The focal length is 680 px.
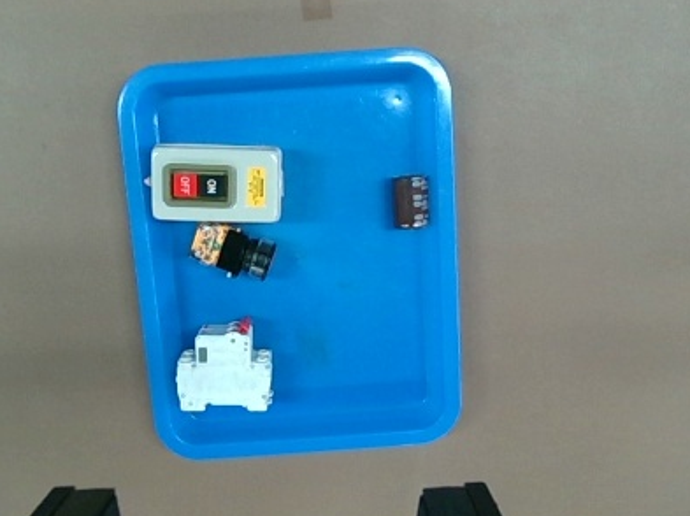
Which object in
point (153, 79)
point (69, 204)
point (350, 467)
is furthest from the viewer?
point (350, 467)

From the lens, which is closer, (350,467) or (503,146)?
(503,146)

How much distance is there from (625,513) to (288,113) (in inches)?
19.27

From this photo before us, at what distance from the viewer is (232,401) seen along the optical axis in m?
0.568

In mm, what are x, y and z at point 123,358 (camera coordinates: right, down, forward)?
(-197, 90, 596)

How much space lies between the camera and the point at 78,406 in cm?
60.1

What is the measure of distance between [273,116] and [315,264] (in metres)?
0.130

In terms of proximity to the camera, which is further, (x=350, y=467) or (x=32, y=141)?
(x=350, y=467)

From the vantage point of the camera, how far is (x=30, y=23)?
21.24 inches

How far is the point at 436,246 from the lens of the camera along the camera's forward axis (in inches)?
22.45

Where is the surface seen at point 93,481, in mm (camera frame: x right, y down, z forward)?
(-233, 207, 615)

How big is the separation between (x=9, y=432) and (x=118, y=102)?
0.315m

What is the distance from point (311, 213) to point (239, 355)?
134 millimetres

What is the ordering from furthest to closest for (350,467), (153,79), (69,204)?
(350,467)
(69,204)
(153,79)

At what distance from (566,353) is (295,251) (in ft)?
0.856

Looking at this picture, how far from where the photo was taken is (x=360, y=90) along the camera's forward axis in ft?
1.856

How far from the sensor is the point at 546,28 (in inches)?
22.36

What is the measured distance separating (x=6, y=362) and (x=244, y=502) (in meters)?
0.252

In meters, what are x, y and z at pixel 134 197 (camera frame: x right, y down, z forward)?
(-0.170, -0.049, 0.542)

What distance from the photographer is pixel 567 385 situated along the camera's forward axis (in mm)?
627

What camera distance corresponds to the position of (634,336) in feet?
2.042

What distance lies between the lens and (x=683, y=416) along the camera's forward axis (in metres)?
0.640
